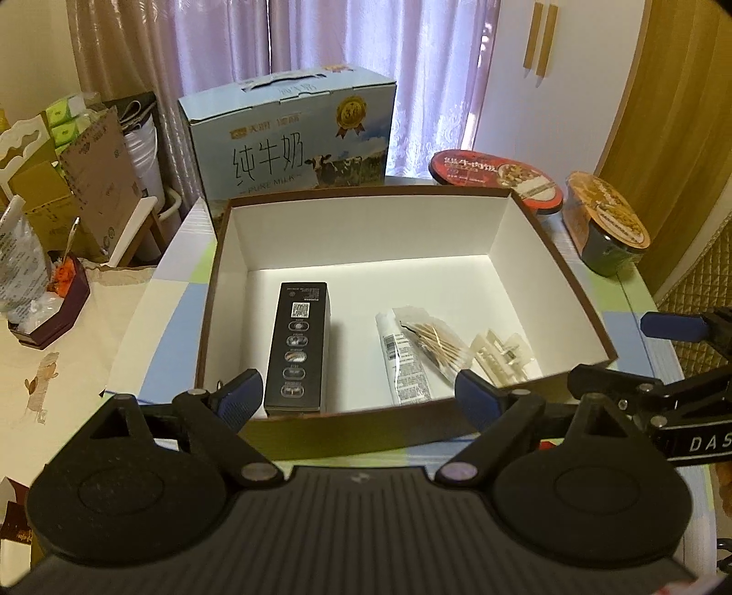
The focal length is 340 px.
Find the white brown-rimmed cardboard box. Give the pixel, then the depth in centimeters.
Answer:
[366, 228], 39.6 centimeters

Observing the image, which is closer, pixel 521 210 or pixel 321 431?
pixel 321 431

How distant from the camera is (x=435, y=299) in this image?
40.5 centimetres

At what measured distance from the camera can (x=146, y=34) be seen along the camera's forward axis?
85.2 centimetres

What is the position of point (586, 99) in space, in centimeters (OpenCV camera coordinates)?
(48.4, -40.6, 51.7)

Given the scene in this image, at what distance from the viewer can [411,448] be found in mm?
294

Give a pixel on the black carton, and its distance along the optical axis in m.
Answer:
(300, 347), 0.267 m

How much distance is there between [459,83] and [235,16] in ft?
2.881

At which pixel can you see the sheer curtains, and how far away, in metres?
(320,41), 0.998 metres

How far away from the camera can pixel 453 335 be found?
34.7 centimetres

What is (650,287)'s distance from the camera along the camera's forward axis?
0.768 meters

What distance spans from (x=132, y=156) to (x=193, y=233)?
0.920 m

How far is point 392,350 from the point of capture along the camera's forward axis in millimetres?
334

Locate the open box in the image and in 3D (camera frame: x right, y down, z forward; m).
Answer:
[555, 270], at (0.203, -0.020, 0.310)

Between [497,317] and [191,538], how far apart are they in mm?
402

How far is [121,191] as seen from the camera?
0.934 meters

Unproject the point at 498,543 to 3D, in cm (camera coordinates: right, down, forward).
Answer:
(2.2, 4.0, 4.0)

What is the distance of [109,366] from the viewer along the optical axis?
23.43 inches

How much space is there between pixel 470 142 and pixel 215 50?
1093 millimetres

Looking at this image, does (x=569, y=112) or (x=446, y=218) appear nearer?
(x=446, y=218)

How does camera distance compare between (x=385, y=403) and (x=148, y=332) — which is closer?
(x=385, y=403)
